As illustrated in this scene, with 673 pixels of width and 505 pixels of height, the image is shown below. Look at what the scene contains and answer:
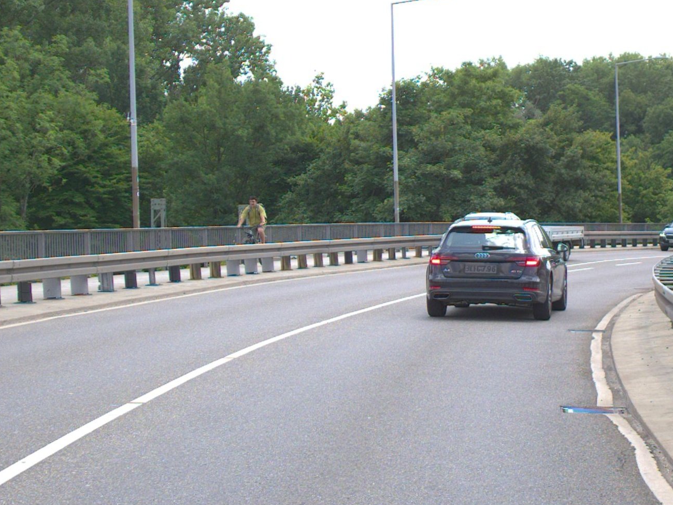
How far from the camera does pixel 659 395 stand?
1449cm

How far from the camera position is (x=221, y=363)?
1737cm

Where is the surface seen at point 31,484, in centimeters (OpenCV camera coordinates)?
(-166, 125, 970)

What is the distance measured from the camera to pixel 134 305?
89.4ft

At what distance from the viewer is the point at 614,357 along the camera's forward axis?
737 inches

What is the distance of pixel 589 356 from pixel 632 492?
30.1ft

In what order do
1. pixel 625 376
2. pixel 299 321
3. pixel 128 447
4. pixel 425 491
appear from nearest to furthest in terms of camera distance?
pixel 425 491 → pixel 128 447 → pixel 625 376 → pixel 299 321

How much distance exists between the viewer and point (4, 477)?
393 inches

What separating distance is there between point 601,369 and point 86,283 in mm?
13188

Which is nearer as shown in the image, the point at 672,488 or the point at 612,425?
the point at 672,488

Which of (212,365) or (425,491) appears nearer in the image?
(425,491)

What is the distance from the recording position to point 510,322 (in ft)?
81.4

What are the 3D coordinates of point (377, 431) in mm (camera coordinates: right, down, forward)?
(284, 1236, 12349)

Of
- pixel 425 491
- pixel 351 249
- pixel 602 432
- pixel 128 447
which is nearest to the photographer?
pixel 425 491

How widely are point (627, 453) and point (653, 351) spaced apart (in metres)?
7.61

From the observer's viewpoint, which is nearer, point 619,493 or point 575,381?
point 619,493

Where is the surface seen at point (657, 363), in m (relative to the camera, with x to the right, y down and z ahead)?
(3.14, 1.08, 17.36)

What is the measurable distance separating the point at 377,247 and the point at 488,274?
23.0m

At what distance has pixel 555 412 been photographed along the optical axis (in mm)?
13936

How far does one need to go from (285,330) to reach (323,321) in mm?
1790

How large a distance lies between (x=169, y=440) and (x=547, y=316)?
13.5 metres

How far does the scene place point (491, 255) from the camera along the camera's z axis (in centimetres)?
2441

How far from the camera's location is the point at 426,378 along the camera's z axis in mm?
16357
